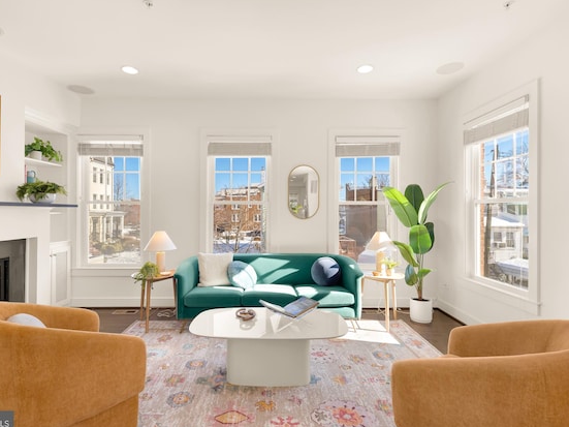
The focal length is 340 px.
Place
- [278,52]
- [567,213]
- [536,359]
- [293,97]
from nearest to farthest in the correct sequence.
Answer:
[536,359]
[567,213]
[278,52]
[293,97]

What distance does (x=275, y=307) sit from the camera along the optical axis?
2655 millimetres

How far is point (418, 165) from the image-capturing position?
4.47m

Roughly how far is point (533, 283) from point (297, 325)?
80.8 inches

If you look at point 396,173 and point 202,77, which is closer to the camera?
point 202,77

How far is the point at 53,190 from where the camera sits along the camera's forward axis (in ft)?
10.9

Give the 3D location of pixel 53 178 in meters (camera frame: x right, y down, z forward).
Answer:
(-2.95, -0.45, 4.18)

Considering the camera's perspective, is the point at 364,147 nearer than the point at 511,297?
No

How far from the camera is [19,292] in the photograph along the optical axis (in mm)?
3250

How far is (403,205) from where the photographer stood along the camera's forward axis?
393cm

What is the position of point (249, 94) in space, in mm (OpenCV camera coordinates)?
(-442, -1483, 4186)

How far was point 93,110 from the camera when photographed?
4276 mm

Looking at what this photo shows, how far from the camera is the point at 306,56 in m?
3.18

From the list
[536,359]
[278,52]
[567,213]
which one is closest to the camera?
[536,359]

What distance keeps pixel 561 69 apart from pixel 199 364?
3.61 m

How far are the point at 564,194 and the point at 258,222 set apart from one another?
3.10m

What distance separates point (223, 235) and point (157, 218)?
879 mm

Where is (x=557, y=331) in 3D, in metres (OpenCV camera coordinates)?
(1.40, 0.61, 1.78)

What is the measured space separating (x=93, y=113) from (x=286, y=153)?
8.40ft

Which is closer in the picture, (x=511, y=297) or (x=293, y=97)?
(x=511, y=297)

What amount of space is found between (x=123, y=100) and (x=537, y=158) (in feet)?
14.9

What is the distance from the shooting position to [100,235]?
4.39 m

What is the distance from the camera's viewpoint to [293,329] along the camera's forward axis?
7.76 feet
